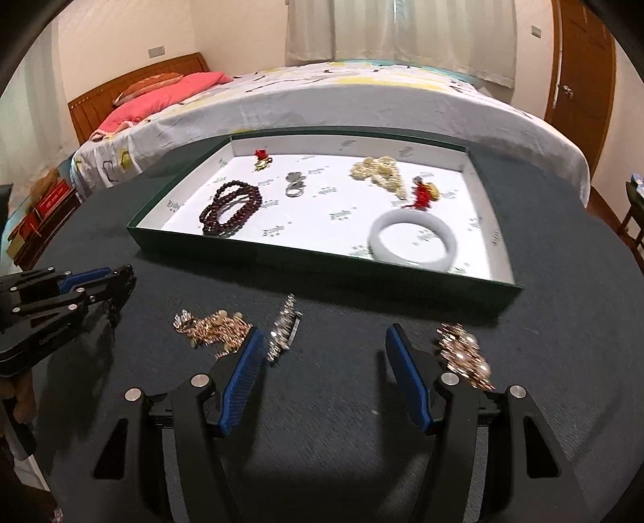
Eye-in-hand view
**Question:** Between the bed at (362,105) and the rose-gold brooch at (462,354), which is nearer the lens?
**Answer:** rose-gold brooch

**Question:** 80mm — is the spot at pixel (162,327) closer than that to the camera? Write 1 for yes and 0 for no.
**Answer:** 0

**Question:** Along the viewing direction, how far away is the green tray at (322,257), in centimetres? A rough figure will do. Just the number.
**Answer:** 13

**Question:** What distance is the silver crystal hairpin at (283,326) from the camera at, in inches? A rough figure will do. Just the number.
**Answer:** 6

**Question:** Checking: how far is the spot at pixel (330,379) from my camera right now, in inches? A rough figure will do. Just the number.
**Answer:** 5

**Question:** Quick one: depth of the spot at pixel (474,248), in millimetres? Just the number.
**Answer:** 174

